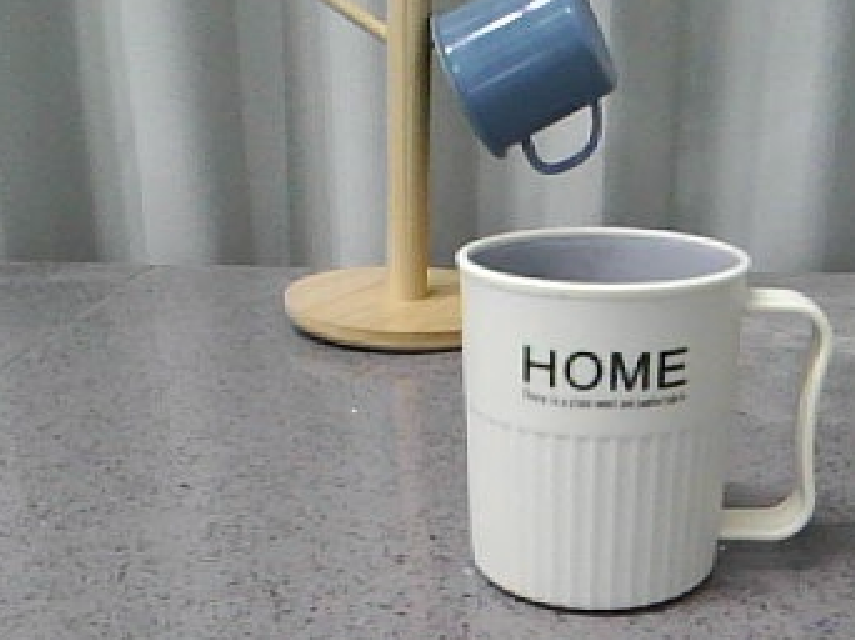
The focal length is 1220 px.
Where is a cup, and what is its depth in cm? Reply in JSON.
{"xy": [608, 413], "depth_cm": 31.7}
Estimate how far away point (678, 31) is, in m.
0.73
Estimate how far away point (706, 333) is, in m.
0.32
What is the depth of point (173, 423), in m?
0.48
